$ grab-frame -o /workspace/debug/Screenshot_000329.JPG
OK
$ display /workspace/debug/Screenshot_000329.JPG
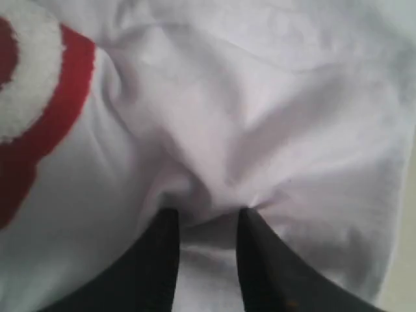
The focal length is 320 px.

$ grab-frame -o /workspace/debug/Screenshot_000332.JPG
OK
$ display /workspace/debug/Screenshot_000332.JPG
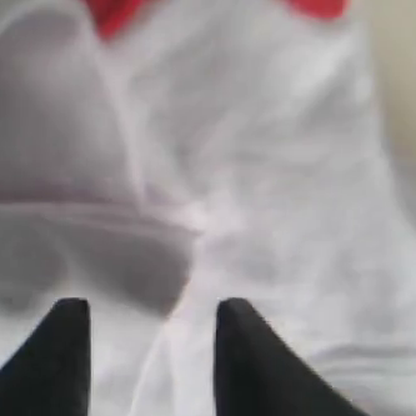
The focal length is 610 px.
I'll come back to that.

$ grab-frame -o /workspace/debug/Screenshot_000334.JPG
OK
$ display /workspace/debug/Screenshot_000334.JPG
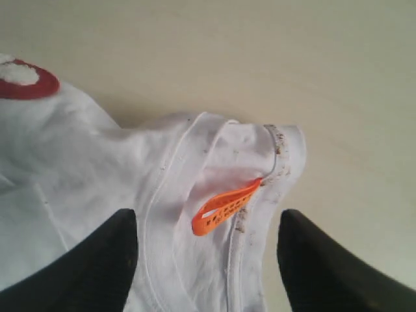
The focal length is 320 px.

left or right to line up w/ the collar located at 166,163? left
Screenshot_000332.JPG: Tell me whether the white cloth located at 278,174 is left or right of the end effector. right
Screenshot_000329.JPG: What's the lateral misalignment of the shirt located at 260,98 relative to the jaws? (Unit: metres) right 0.020
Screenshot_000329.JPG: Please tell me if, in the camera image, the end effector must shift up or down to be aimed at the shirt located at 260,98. up
